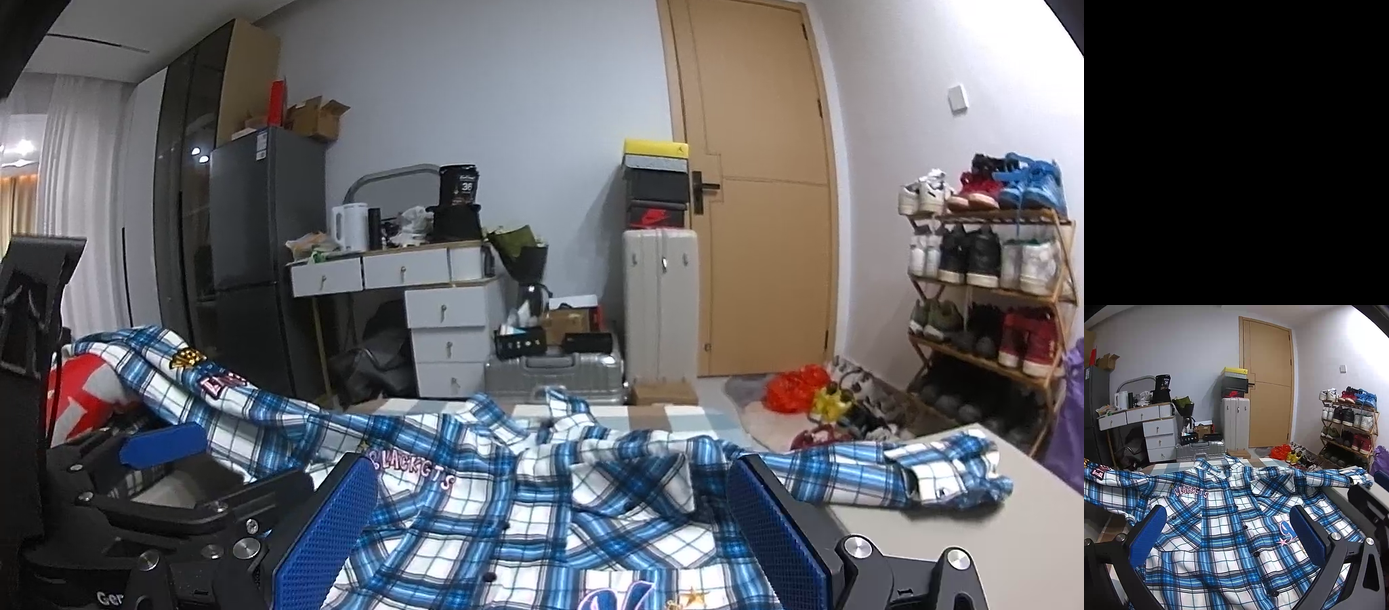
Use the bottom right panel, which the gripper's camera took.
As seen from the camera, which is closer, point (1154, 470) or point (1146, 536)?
point (1146, 536)

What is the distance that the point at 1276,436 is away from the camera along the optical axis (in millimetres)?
2223

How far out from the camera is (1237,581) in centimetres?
17.6

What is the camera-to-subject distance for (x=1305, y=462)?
1537 mm

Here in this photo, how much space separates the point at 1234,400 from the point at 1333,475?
1226 millimetres

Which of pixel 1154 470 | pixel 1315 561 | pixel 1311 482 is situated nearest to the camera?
pixel 1315 561

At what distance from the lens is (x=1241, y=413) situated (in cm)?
145.4

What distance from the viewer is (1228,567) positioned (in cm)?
20.1

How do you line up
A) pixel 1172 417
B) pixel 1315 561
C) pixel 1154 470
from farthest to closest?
pixel 1172 417, pixel 1154 470, pixel 1315 561

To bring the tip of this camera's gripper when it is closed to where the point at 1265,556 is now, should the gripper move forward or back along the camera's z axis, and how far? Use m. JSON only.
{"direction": "forward", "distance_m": 0.094}

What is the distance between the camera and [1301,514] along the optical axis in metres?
0.091

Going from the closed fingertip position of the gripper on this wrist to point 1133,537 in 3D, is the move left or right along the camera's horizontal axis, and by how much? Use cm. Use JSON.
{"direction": "left", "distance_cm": 5.1}

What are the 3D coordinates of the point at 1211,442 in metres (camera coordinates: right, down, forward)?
(-0.225, -0.141, 1.303)

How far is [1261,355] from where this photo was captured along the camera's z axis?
1636 millimetres

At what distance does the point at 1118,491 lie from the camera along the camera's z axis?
0.231 m

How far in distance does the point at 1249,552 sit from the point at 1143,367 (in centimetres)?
203.9

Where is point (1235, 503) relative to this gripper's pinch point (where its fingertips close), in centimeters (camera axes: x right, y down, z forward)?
(0.5, 8.2, 24.3)

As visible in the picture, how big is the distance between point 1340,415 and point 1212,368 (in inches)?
61.06

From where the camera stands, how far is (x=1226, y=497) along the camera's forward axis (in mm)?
391

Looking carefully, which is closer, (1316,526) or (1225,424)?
(1316,526)

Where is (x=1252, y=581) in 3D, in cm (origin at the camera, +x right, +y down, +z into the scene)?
(3.1, 21.0, 17.6)

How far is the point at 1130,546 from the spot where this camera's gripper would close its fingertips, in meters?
0.092

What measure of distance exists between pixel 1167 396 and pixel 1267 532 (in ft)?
4.864

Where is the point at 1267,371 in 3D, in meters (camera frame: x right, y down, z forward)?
(0.445, -1.219, 1.761)

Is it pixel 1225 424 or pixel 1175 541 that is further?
pixel 1225 424

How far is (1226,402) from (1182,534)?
4.335 ft

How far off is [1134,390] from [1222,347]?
1.229 metres
